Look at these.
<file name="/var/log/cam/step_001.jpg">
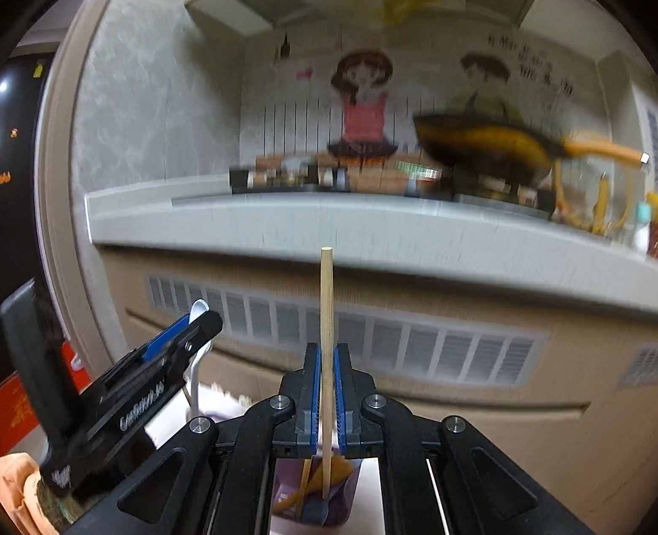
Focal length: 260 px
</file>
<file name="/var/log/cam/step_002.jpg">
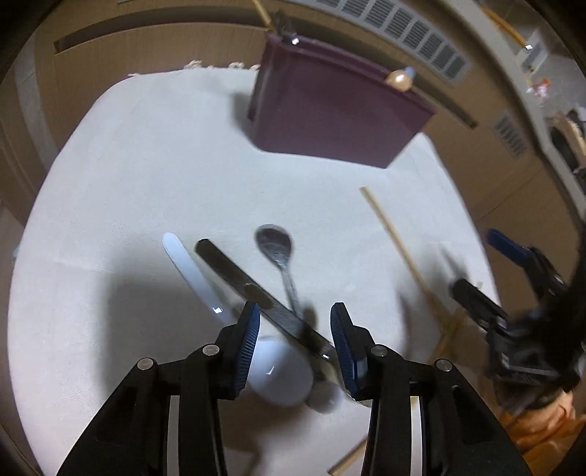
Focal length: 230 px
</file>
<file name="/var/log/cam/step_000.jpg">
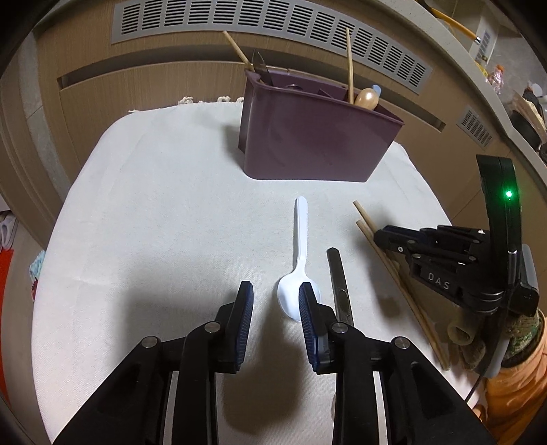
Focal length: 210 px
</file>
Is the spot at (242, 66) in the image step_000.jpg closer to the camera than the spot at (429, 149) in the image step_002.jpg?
Yes.

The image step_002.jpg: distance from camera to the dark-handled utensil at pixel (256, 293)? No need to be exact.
Approx. 14 cm.

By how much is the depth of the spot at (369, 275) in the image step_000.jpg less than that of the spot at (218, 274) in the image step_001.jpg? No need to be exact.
12 cm.

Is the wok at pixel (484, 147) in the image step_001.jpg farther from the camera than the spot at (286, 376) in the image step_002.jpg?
Yes.

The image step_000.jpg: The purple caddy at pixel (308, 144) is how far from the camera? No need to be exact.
Approx. 20 cm.

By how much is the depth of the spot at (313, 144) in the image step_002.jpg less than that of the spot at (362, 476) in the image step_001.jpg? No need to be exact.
6 cm.

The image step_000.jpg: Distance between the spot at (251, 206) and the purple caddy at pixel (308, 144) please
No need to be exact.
Approx. 8 cm.

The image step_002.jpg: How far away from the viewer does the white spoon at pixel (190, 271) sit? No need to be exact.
Approx. 13 cm.

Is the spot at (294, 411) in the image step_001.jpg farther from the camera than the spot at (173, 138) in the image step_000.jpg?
No.

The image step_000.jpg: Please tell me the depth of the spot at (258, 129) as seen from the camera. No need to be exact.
Approx. 17 cm.

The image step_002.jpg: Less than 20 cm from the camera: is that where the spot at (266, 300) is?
Yes.

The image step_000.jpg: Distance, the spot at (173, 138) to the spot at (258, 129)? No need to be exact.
Approx. 13 cm.

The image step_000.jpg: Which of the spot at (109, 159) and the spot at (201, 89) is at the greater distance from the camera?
The spot at (201, 89).

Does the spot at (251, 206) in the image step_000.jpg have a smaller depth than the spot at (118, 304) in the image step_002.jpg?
No.

